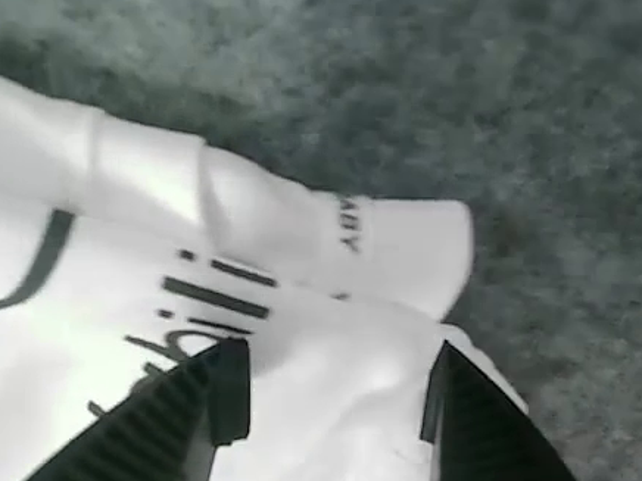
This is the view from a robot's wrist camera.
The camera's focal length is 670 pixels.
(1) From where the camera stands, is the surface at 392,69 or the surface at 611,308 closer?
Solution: the surface at 392,69
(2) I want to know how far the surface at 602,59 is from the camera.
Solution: Approximately 4.8 in.
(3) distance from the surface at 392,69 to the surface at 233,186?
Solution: roughly 1.4 in
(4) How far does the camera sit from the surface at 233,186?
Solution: Roughly 5.0 in from the viewpoint.
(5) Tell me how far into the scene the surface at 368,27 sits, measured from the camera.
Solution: I'd estimate 4.7 in.
